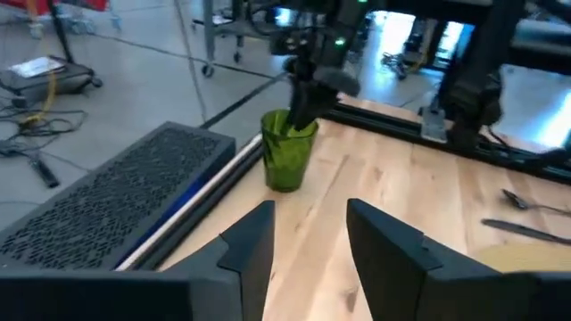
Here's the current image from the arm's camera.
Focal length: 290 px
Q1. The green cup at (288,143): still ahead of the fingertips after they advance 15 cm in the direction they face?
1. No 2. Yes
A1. 2

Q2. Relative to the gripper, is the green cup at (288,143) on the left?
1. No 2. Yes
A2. 2

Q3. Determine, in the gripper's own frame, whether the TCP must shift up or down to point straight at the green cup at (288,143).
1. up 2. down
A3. 2

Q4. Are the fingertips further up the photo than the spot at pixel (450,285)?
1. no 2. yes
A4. 2

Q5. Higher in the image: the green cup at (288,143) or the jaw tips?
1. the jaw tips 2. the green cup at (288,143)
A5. 2

